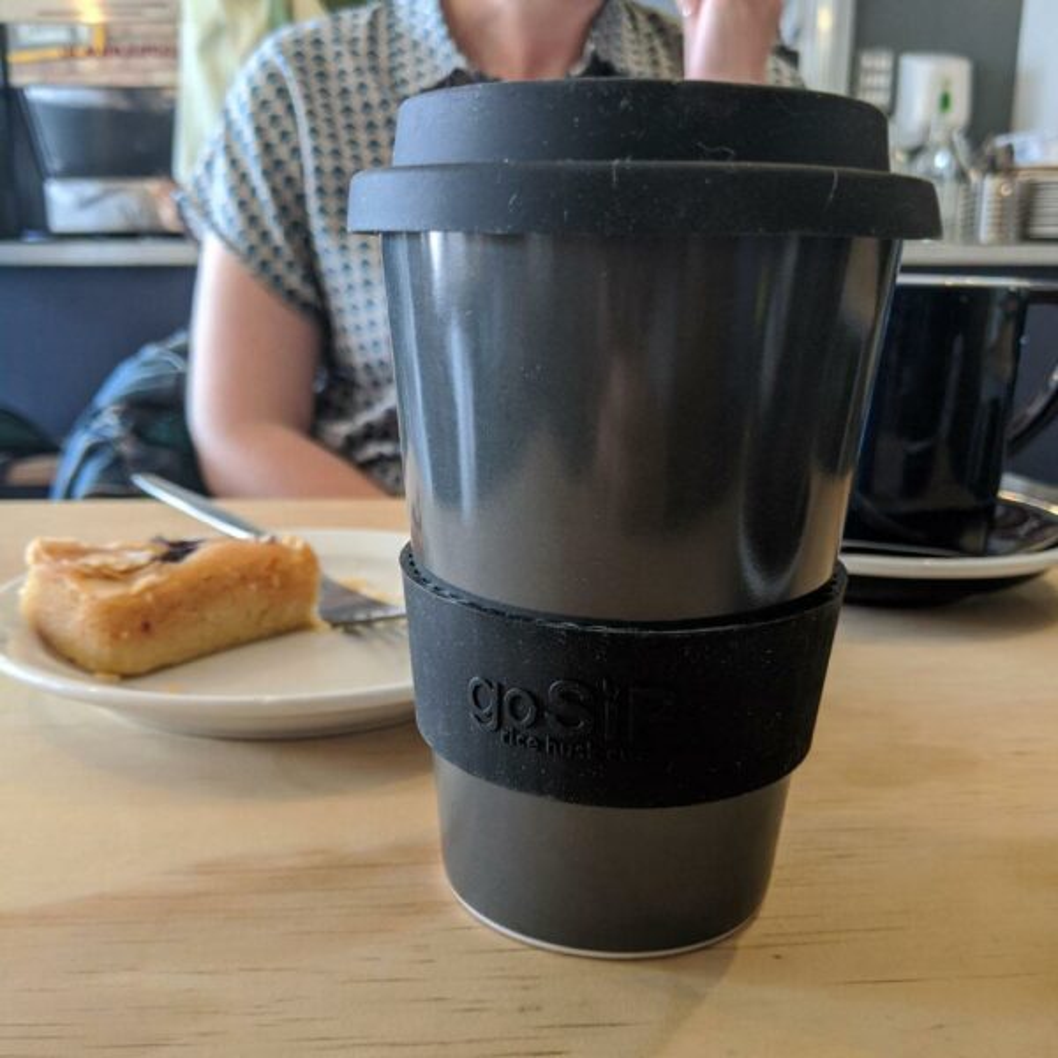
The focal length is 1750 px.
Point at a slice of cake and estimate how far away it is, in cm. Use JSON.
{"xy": [166, 596], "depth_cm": 46.5}
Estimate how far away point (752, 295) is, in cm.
30.2
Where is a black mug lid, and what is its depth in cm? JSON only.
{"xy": [640, 163], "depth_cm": 29.3}
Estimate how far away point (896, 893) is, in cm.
36.0
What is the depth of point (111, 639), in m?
0.452
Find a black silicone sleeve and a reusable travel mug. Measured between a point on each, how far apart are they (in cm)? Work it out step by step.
Black silicone sleeve: pixel (616, 695), depth ~ 32.3 cm
Reusable travel mug: pixel (625, 475), depth ~ 31.1 cm
Gap across the image ~ 4.0 cm
Depth gap = 32.3 - 31.1 = 1.2 cm
Total distance = sqrt(gap across the image**2 + depth gap**2) = sqrt(4.0**2 + 1.2**2) = 4.2 cm
